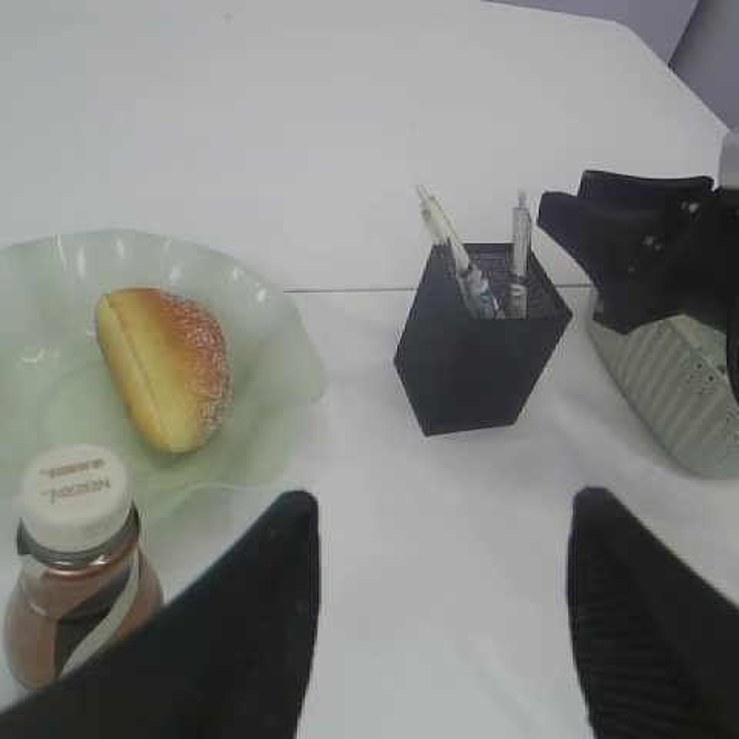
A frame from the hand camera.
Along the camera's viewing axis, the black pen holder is 0.463 meters out.
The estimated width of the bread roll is 0.063 meters.
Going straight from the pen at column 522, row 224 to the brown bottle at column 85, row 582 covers 0.332 meters.
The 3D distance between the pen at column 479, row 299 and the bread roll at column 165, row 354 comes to 0.181 meters.
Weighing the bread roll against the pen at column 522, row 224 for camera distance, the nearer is the bread roll.
